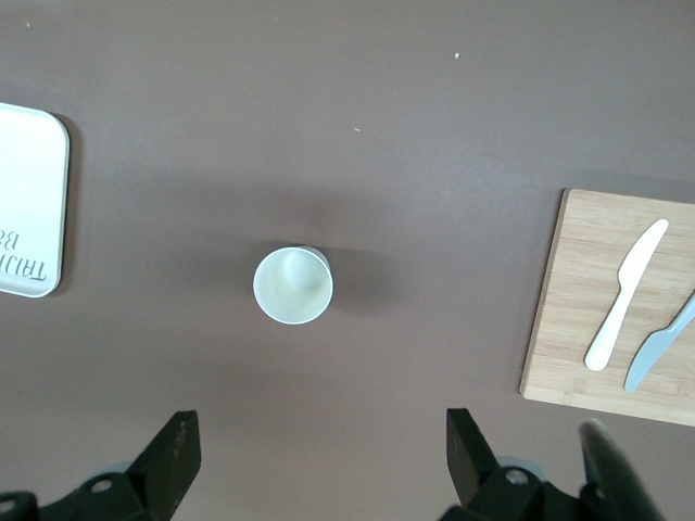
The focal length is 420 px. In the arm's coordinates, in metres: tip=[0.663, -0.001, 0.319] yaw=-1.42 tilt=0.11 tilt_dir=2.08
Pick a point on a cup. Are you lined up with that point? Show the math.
Cup: pixel (293, 281)
Going straight down, the gripper lands at: (365, 271)
Gap right in the image ≈ -0.083 m
Gap up in the image ≈ -0.011 m
Image right, in the arm's axes = (cos(yaw), sin(yaw)) = (cos(-1.42), sin(-1.42)) = (0.150, -0.989)
Image up, in the arm's axes = (-sin(yaw), cos(yaw)) = (0.989, 0.150)
Move = gap right × image right + gap up × image up = -0.083 × (0.150, -0.989) + (-0.011) × (0.989, 0.150) = (-0.023, 0.080) m
Goal = tip + move = (0.663, -0.001) + (-0.023, 0.080) = (0.640, 0.079) m
Length of the move = √((-0.023)² + 0.080²) = 0.083 m
Lined up (within 0.02 m)? 0.083 ≥ 0.02, so no
